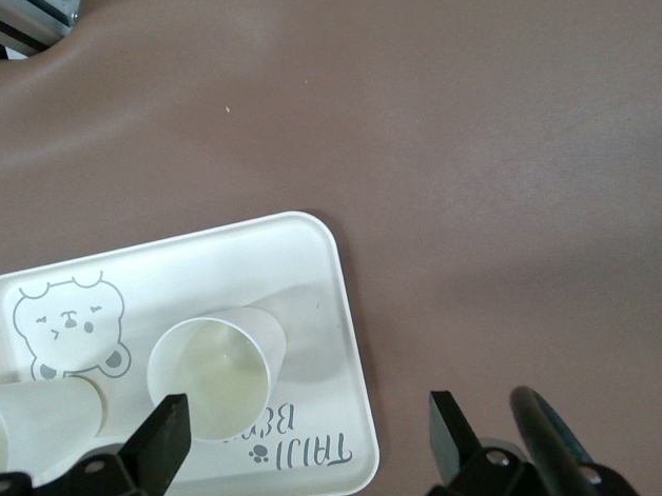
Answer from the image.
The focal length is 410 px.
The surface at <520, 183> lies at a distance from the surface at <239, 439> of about 29.4 cm.
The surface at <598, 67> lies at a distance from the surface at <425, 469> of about 32.2 cm.
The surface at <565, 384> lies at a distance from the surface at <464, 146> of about 19.1 cm.
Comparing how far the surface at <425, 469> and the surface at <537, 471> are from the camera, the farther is the surface at <425, 469>.
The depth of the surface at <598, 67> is 28.3 cm.
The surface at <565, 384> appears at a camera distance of 29.7 cm.
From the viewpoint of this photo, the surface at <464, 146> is 29.7 cm away.
